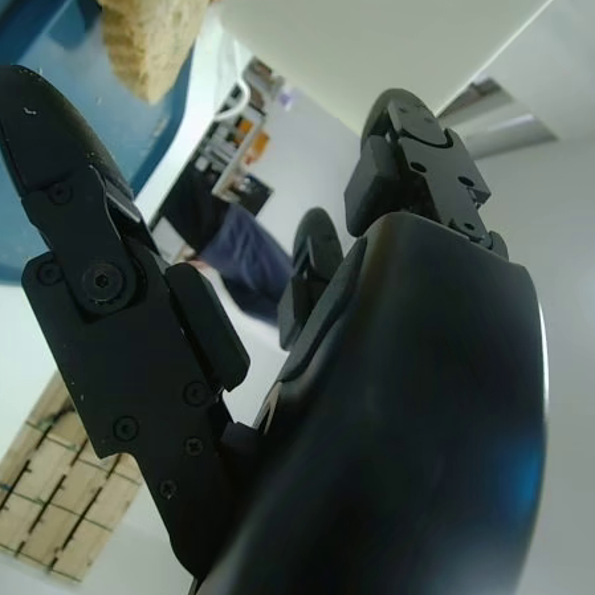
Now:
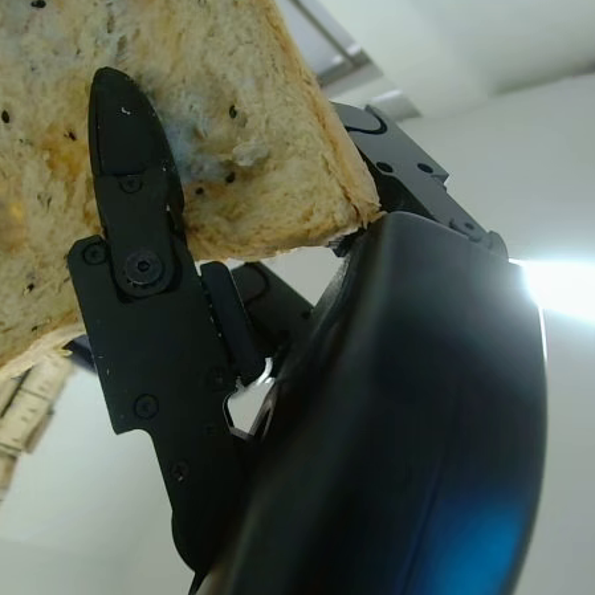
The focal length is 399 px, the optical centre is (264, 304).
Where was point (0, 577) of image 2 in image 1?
[130, 559]
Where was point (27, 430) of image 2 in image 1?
hidden
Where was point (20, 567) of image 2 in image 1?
[146, 553]
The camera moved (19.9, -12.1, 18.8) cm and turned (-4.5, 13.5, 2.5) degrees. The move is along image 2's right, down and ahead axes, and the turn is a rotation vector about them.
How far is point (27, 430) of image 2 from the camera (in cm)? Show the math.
Same point in image 1: hidden, so can't triangulate
Estimated depth ≈ 314.6 cm
